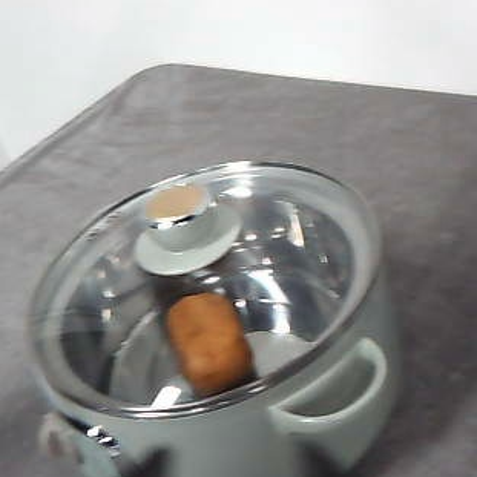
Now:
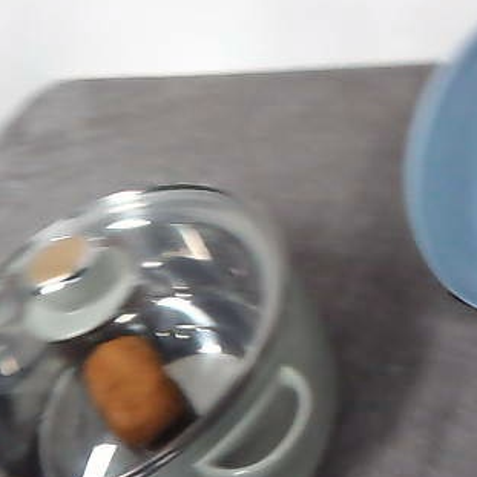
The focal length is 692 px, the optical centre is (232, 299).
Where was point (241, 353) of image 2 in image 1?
[311, 334]
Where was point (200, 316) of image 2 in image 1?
[279, 294]
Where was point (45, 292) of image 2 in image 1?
[160, 227]
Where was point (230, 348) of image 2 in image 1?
[300, 330]
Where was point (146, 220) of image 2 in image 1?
[253, 191]
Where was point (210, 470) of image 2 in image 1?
[282, 414]
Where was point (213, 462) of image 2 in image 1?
[286, 408]
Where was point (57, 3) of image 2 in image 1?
out of view
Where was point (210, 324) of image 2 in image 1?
[288, 302]
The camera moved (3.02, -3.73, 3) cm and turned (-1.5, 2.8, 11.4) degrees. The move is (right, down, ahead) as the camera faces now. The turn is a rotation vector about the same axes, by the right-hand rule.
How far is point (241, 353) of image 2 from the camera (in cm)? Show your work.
In image 1: (311, 334)
Lens distortion: small
With the camera's turn undone = (311, 334) rotated by (1.5, -2.8, -11.4) degrees = (281, 303)
Disparity in y = 303 − 353 = -50 px
Pixels from centre = 303 − 299 = 4 px
Depth = (focal length × move down − pixels from centre × move ahead) ÷ disparity = (692 × (-3.73) − 4 × 3) ÷ (-50) = (-2581.16 − 12) ÷ (-50) = -2593.16 ÷ (-50) = 51.9 cm
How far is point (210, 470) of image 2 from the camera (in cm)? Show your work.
In image 1: (282, 414)
Lens distortion: small
With the camera's turn undone = (282, 414) rotated by (1.5, -2.8, -11.4) degrees = (268, 387)
Disparity in y = 387 − 470 = -83 px
Pixels from centre = 387 − 299 = 88 px
Depth = (focal length × move down − pixels from centre × move ahead) ÷ disparity = (692 × (-3.73) − 88 × 3) ÷ (-83) = (-2581.16 − 264) ÷ (-83) = -2845.16 ÷ (-83) = 34.3 cm
